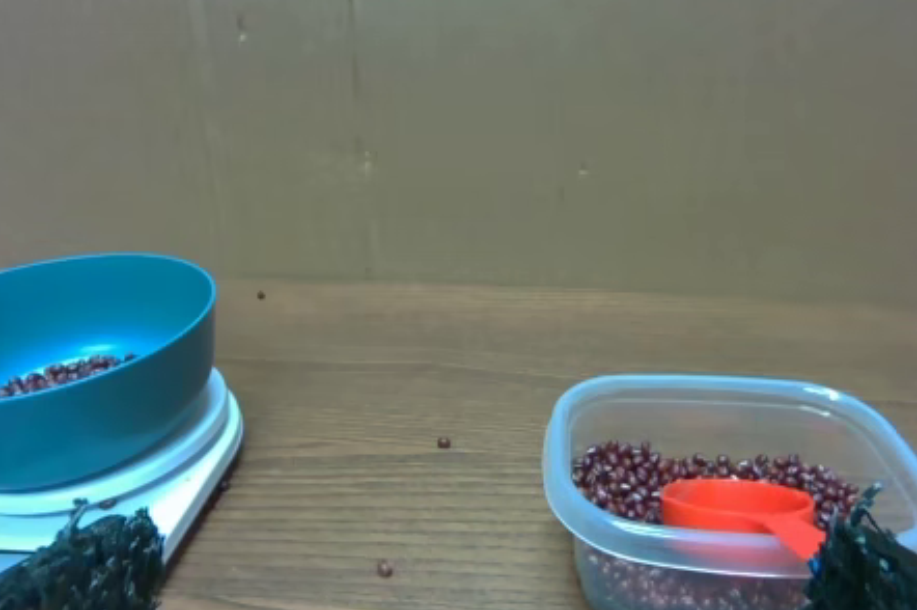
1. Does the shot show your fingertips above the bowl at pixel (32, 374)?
No
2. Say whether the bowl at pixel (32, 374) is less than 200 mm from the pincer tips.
No
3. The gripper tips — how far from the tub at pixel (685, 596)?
210 mm
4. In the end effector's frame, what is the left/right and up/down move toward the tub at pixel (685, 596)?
77 mm to the right, 148 mm down
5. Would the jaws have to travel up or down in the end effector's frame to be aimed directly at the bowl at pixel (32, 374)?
Down
